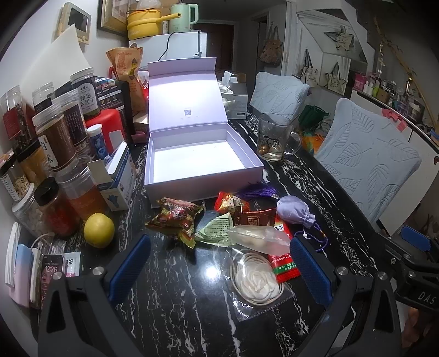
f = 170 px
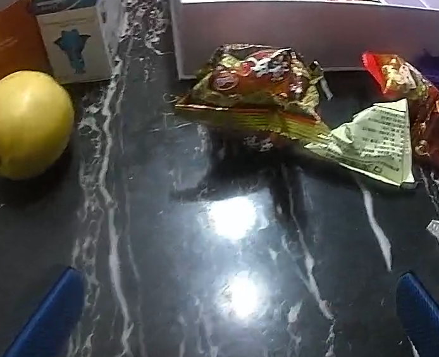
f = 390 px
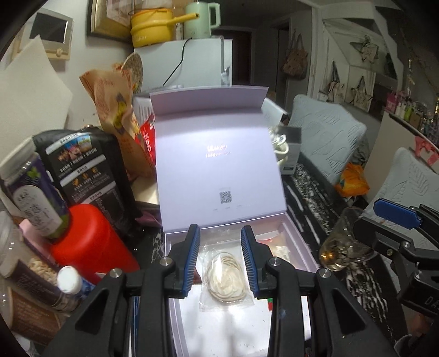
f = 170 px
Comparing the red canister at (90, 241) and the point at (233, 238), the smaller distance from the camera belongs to the red canister at (90, 241).
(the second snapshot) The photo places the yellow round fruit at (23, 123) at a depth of 17.1cm.
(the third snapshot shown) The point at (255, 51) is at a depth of 267.8cm.
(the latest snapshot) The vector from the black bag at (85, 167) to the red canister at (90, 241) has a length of 11.8cm.
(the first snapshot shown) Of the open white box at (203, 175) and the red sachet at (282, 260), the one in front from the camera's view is the red sachet.
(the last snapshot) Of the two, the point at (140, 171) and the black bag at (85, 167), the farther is the point at (140, 171).
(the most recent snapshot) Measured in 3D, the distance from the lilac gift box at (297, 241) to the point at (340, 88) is 215.7cm.
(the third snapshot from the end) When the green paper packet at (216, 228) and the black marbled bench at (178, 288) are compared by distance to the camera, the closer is the black marbled bench.
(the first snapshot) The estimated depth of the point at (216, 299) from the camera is 18.7cm.
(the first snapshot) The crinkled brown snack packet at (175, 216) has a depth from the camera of 22.3cm.
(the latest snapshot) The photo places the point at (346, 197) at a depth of 123.3cm.
